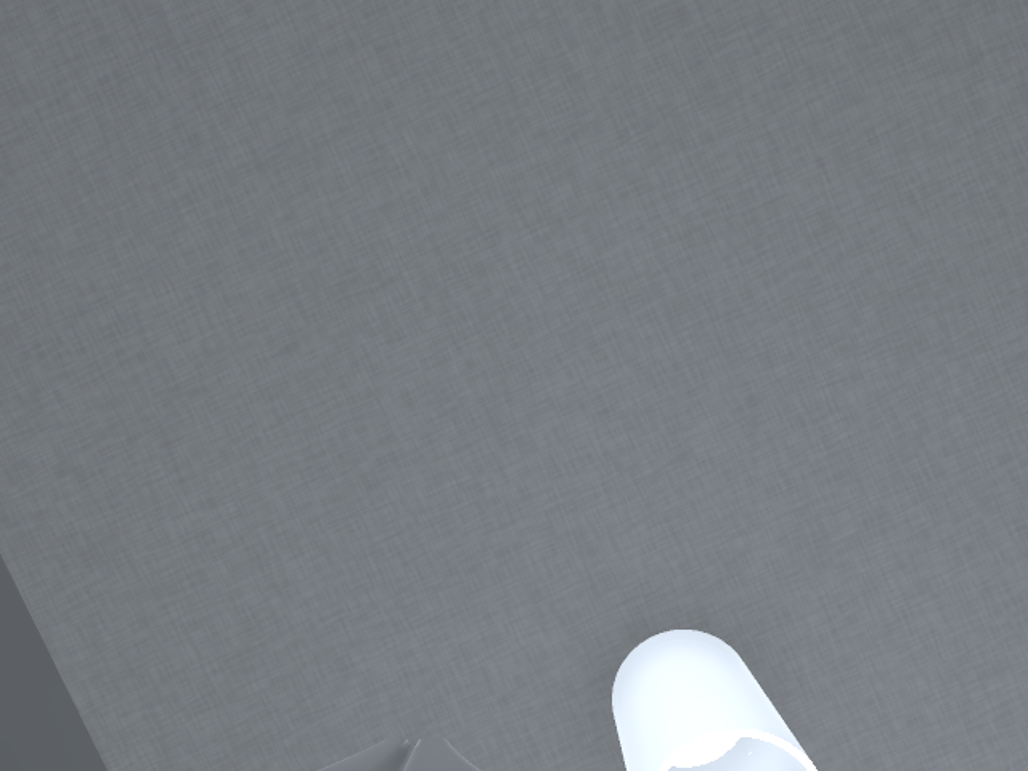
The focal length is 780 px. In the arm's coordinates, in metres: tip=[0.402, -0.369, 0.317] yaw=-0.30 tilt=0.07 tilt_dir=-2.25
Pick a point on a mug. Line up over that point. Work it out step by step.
Mug: pixel (694, 707)
Spot straight below the gripper: (484, 508)
Gap right in the picture ~ 0.089 m
Gap up in the picture ~ -0.068 m
Picture right, in the arm's axes = (cos(yaw), sin(yaw)) = (cos(-0.30), sin(-0.30)) = (0.955, -0.296)
Picture up, in the arm's axes = (-sin(yaw), cos(yaw)) = (0.296, 0.955)
Move = gap right * picture right + gap up * picture up = 0.089 * (0.955, -0.296) + (-0.068) * (0.296, 0.955) = (0.065, -0.091) m
Goal = tip + move = (0.402, -0.369) + (0.065, -0.091) = (0.467, -0.460) m
Distance to move = sqrt(0.065**2 + (-0.091)**2) = 0.112 m
Lined up already (within 0.02 m)? 0.112 >= 0.02, so no
